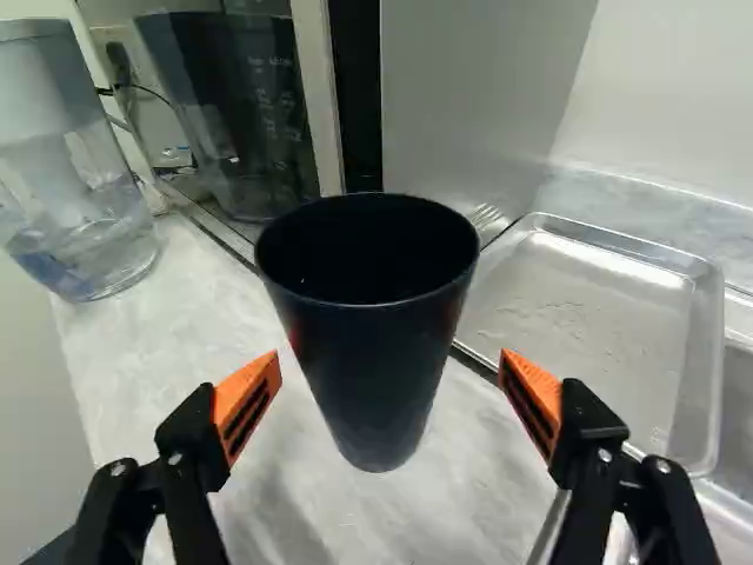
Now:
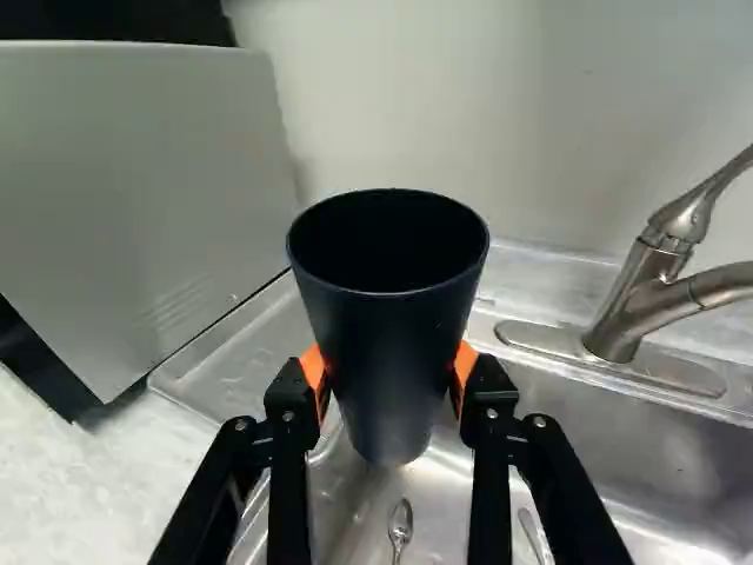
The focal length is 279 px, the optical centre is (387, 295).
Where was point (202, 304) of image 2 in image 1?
hidden
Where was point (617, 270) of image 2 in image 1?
out of view
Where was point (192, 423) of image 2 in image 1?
[466, 373]
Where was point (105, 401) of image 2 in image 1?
hidden
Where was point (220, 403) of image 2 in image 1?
[492, 358]
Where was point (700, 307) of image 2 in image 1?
out of view
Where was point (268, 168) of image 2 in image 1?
[557, 88]
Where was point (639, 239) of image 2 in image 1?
out of view
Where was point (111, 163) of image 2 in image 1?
[494, 28]
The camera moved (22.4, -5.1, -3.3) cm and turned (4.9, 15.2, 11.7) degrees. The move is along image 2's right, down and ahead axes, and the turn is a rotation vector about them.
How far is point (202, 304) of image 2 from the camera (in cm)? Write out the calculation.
Match in image 1: hidden, so can't triangulate
Estimated depth ≈ 34.9 cm
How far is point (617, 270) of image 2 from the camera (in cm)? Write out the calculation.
Match in image 1: out of view, so can't triangulate
Estimated depth ≈ 37.4 cm
